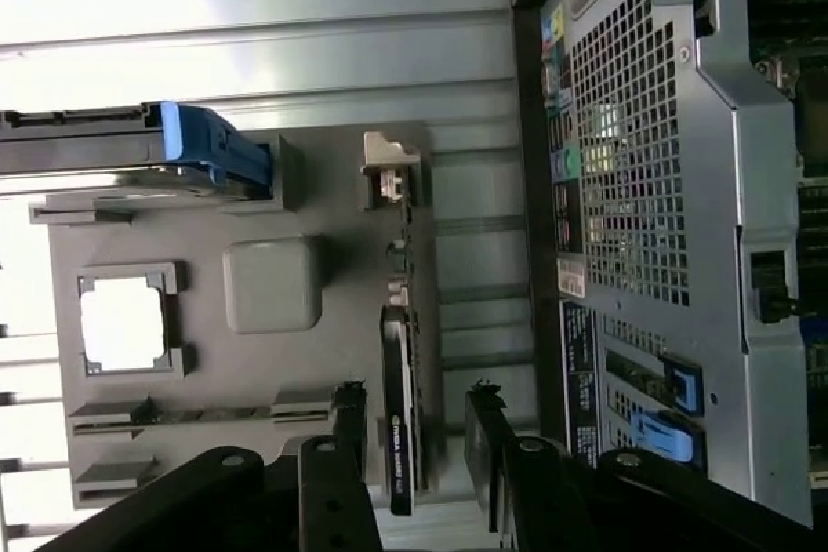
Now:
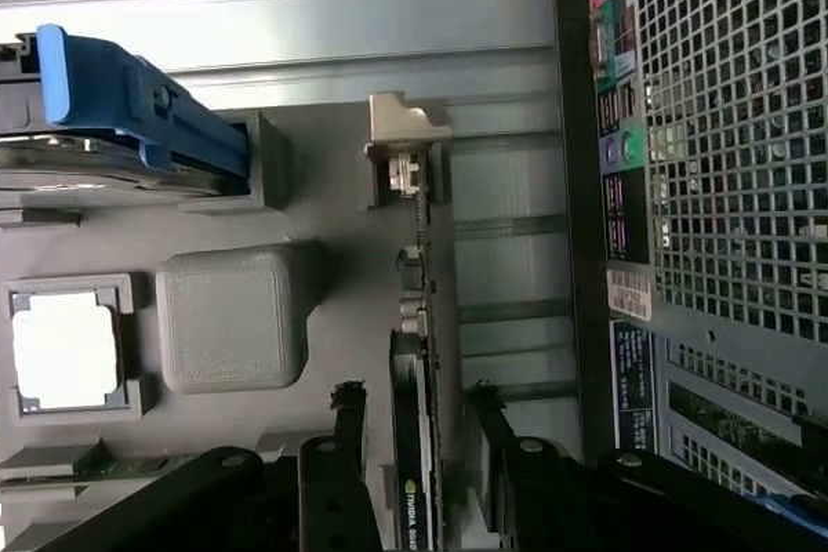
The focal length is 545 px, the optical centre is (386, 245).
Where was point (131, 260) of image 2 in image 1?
[175, 251]
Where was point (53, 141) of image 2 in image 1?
[161, 169]
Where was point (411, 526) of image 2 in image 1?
[397, 450]
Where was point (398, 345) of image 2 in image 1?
[387, 315]
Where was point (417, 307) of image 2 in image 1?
[401, 284]
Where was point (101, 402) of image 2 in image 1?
[150, 365]
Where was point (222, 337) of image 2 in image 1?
[267, 294]
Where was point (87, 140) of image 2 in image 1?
[181, 167]
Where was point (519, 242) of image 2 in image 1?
[488, 237]
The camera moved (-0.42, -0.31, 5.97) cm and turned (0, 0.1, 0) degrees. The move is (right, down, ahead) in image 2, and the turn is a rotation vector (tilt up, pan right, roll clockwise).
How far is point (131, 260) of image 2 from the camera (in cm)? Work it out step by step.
In image 1: (175, 251)
Lens distortion: small
With the camera's turn undone = (175, 251) rotated by (0, -0.1, 0) degrees = (174, 251)
Parallax in x = 174 - 131 = 43 px
Pixels from centre = 174 - 386 = -212 px
Depth = (focal length × move right - pixels from centre × move ahead) / parallax = (545 × (-0.42) - (-212) × 5.97) / 43 = (-228.9 - (-1265.64)) / 43 = 1036.74 / 43 = 24.1 cm
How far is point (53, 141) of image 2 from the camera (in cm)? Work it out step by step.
In image 1: (161, 169)
Lens distortion: small
With the camera's turn undone = (161, 169) rotated by (0, -0.1, 0) degrees = (160, 169)
Parallax in x = 160 - 53 = 107 px
Pixels from centre = 160 - 386 = -226 px
Depth = (focal length × move right - pixels from centre × move ahead) / parallax = (545 × (-0.42) - (-226) × 5.97) / 107 = (-228.9 - (-1349.22)) / 107 = 1120.32 / 107 = 10.5 cm
